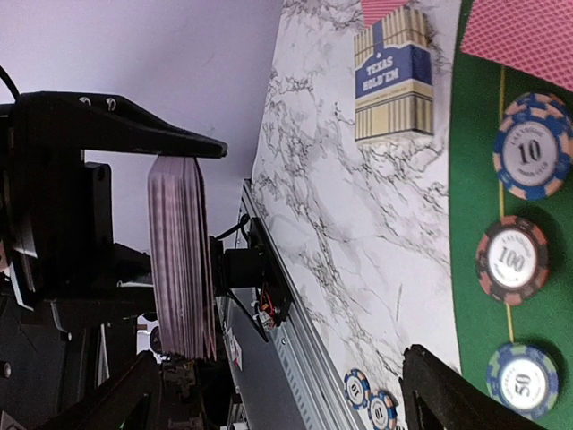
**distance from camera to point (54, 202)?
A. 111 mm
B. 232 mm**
A

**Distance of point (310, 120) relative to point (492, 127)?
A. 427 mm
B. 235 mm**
B

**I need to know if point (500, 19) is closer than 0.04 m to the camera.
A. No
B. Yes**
A

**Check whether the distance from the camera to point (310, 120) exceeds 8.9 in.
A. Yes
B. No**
A

